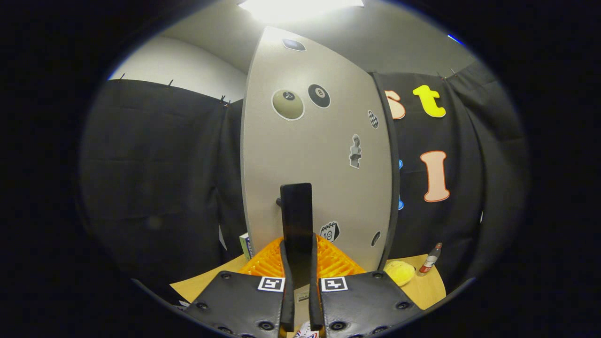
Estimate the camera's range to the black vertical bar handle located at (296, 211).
The depth is 135 mm.
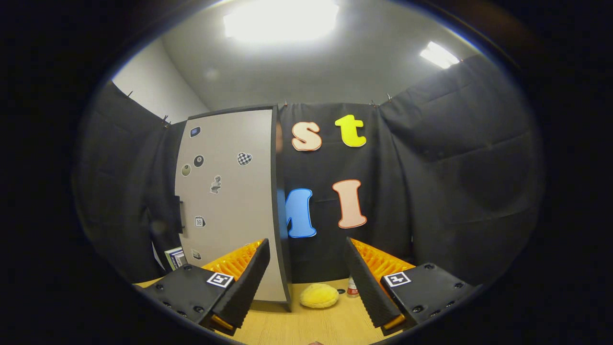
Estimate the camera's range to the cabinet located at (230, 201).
The depth is 355 mm.
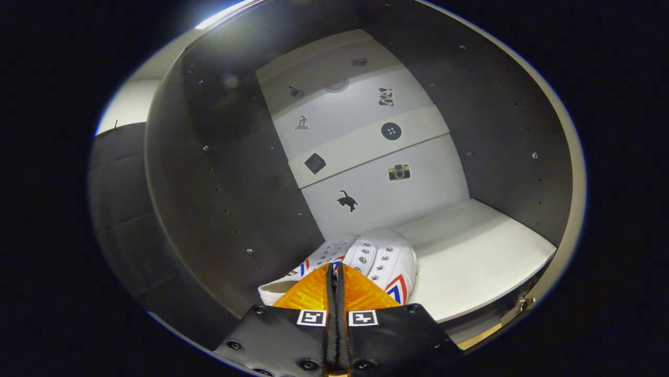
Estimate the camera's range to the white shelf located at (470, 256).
The depth is 138 mm.
